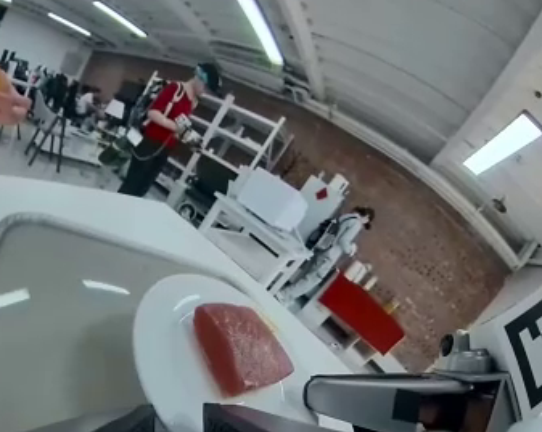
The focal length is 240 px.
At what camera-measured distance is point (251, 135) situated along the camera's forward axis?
13.571 ft

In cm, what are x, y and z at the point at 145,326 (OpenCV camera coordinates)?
(-6.2, 5.6, 10.4)

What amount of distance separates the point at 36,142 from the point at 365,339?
4.766m

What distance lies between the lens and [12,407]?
0.048m

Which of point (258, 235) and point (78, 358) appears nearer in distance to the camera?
point (78, 358)

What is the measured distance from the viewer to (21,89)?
2894 millimetres

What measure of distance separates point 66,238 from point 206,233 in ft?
4.173

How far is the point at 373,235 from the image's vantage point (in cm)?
369.0

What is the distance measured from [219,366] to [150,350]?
5.2 cm

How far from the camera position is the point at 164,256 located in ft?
1.038

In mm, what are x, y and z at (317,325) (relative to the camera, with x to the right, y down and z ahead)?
(695, 1421, 3198)

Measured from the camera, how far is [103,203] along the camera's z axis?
35.5 centimetres

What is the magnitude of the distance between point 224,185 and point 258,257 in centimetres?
230.3

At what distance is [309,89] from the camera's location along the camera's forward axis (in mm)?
3876

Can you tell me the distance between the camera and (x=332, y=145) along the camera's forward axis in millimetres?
3990

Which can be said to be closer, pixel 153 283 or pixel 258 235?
pixel 153 283

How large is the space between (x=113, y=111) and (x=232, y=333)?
120.63 inches

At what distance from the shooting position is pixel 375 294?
354.4 centimetres

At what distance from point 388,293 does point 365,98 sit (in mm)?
2656

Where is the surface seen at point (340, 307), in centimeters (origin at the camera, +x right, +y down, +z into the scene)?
(94.2, 112.8, 313.8)

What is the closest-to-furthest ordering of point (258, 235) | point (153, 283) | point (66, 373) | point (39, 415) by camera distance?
point (39, 415)
point (66, 373)
point (153, 283)
point (258, 235)

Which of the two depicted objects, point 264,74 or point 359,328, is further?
point 264,74

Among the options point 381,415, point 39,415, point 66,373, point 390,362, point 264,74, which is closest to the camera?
point 39,415
